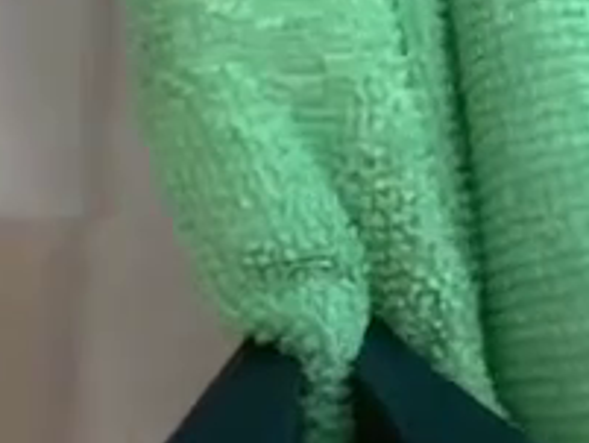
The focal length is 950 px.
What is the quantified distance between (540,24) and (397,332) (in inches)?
1.52

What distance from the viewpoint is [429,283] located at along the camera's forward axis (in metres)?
0.105

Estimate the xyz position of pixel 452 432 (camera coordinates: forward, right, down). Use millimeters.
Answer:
(79, 13, 17)

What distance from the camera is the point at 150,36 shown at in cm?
11.3

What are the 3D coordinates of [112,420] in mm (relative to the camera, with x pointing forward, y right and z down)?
(132, -26, 28)

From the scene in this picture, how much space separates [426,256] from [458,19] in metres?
0.030

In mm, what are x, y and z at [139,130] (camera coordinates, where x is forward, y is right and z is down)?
(135, -22, -13)

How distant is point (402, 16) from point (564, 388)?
47 millimetres

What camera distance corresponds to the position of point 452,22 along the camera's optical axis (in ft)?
0.380

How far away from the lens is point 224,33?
0.360 ft

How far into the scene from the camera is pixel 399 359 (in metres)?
0.096

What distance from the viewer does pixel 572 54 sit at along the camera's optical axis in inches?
4.25

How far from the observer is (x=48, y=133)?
0.463 ft

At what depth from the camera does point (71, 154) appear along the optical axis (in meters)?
0.139

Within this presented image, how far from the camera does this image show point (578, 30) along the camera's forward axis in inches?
4.27
